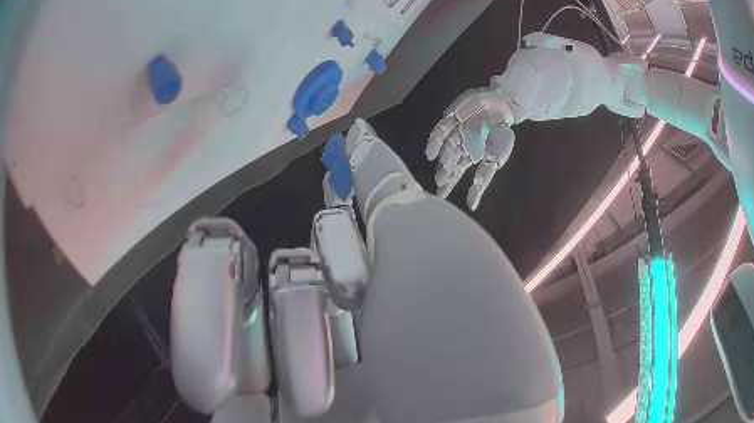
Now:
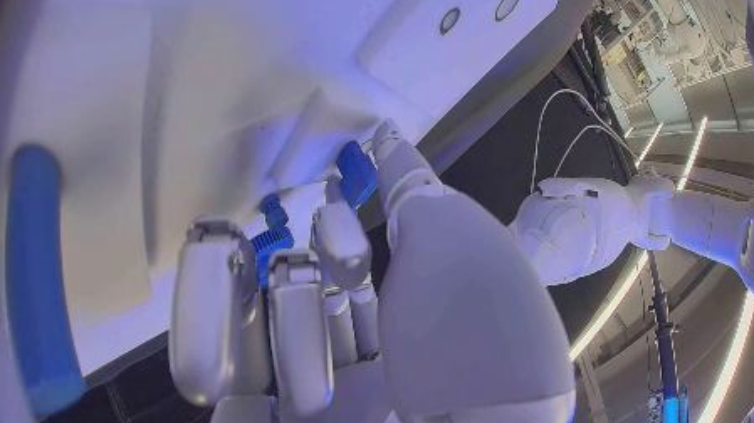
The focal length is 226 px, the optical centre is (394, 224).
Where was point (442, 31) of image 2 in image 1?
out of view
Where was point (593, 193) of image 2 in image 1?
[569, 47]
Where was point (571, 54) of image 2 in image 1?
out of view
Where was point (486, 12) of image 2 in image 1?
out of view
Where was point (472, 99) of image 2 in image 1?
out of view
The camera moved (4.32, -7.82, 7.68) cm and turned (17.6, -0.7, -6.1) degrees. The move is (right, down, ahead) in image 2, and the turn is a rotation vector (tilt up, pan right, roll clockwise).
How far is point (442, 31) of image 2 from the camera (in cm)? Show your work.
In image 1: out of view, so can't triangulate
Estimated depth ≈ 9.5 cm
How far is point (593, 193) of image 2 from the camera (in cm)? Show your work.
In image 1: (569, 47)
Lens distortion: too large to triangulate
Estimated depth ≈ 22.0 cm
